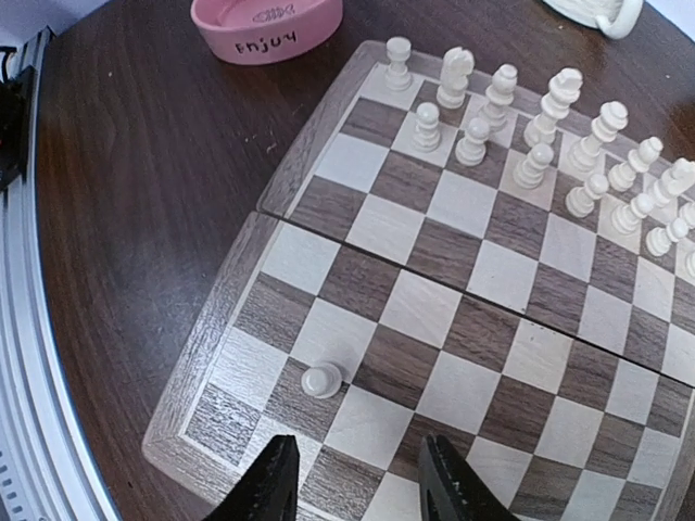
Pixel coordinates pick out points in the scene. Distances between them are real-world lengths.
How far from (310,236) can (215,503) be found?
0.140 meters

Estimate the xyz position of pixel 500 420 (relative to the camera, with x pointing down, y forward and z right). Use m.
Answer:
(0.073, 0.145, 0.066)

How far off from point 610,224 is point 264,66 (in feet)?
0.857

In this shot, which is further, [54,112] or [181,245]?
[54,112]

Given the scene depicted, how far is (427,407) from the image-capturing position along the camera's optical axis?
0.150 m

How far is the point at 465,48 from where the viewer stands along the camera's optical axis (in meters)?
0.249

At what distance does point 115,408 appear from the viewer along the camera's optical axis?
179 mm

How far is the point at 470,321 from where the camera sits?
16.0 cm

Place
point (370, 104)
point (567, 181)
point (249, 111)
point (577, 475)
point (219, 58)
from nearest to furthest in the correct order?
point (577, 475), point (567, 181), point (370, 104), point (249, 111), point (219, 58)

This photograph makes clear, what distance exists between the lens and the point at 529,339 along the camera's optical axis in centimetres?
15.5

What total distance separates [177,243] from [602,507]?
280 mm

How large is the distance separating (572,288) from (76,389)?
0.298 metres

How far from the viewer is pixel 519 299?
0.161 metres

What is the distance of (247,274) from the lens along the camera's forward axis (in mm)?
174

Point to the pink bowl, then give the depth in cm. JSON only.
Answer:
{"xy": [266, 24], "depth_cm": 21.5}

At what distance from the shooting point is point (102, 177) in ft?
0.764

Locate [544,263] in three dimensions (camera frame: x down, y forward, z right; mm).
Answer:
(3, 166, 95)

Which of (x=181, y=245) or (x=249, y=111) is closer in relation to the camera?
(x=181, y=245)
